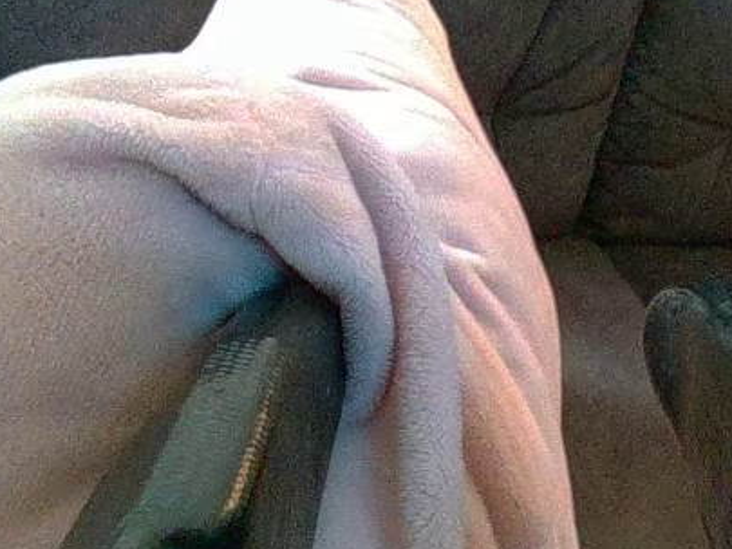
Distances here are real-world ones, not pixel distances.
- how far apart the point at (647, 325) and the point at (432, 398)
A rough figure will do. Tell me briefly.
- About 34 mm apart.
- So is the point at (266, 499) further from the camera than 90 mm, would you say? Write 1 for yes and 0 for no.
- 0
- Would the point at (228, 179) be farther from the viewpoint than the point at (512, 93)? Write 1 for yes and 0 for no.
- 0
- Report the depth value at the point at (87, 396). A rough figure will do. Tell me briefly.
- Roughly 87 mm.
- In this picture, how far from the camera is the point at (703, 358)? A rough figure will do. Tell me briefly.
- It's 83 mm away.
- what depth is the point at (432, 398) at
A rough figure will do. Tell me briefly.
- It's 93 mm away.
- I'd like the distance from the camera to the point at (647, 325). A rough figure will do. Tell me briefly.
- That's 101 mm.
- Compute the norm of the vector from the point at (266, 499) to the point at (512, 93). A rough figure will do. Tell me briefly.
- 612 mm or so.
